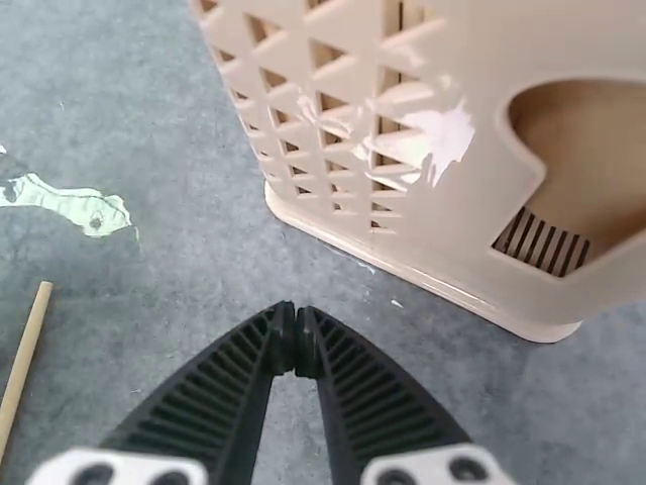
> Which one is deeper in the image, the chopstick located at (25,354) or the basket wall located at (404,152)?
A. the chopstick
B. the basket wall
A. the chopstick
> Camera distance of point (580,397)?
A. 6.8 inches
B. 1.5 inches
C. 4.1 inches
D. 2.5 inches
A. 6.8 inches
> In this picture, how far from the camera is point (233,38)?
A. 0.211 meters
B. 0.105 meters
B. 0.105 meters
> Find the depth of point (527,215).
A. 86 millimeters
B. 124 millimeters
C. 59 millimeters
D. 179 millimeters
B. 124 millimeters
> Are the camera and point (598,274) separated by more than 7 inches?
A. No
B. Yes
A. No
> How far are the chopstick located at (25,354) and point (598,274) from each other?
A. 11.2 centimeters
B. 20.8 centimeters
B. 20.8 centimeters
